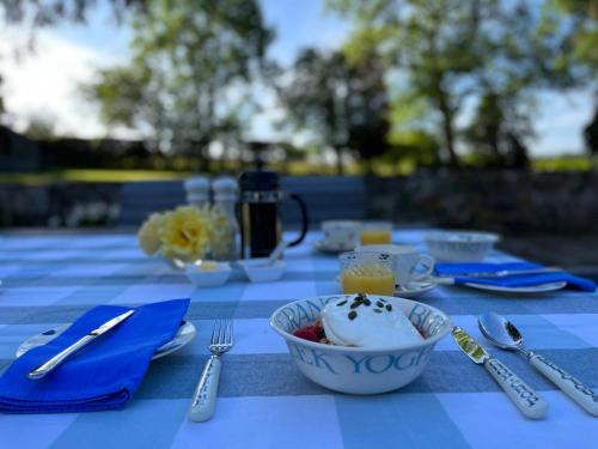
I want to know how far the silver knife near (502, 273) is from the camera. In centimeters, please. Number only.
86.4
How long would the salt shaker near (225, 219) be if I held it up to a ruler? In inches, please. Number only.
6.1
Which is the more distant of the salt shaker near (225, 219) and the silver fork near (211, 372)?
salt shaker
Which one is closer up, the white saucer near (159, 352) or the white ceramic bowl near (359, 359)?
white ceramic bowl
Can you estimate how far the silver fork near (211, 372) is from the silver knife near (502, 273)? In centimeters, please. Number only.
51.0
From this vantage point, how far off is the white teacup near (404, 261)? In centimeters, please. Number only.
78.8
